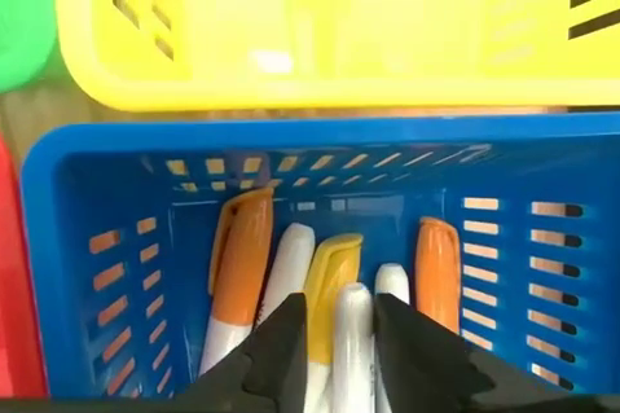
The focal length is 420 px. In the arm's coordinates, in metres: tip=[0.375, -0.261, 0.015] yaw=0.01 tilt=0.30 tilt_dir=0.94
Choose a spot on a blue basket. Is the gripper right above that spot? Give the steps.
Blue basket: pixel (79, 168)
Spot straight below the gripper: (340, 306)
Offset right in the picture ≈ -0.053 m
Offset up in the picture ≈ 0.034 m
Picture right, in the arm's axes = (cos(yaw), sin(yaw)) = (cos(0.01), sin(0.01)) = (1.000, 0.010)
Picture up, in the arm's axes = (-sin(yaw), cos(yaw)) = (-0.010, 1.000)
Move = offset right × picture right + offset up × picture up = -0.053 × (1.000, 0.010) + 0.034 × (-0.010, 1.000) = (-0.053, 0.033) m
New position = tip + move = (0.375, -0.261) + (-0.053, 0.033) = (0.322, -0.228) m
Length of the move = √((-0.053)² + 0.033²) = 0.062 m
Lined up (within 0.02 m)? 0.062 ≥ 0.02, so no
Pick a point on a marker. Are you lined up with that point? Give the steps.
Marker: pixel (352, 376)
Spot straight below the gripper: (340, 306)
Offset right in the picture ≈ 0.003 m
Offset up in the picture ≈ -0.018 m
Picture right, in the arm's axes = (cos(yaw), sin(yaw)) = (cos(0.01), sin(0.01)) = (1.000, 0.010)
Picture up, in the arm's axes = (-sin(yaw), cos(yaw)) = (-0.010, 1.000)
Move = offset right × picture right + offset up × picture up = 0.003 × (1.000, 0.010) + (-0.018) × (-0.010, 1.000) = (0.003, -0.018) m
New position = tip + move = (0.375, -0.261) + (0.003, -0.018) = (0.378, -0.279) m
Length of the move = √(0.003² + (-0.018)²) = 0.018 m
Lined up (within 0.02 m)? 0.018 < 0.02, so yes
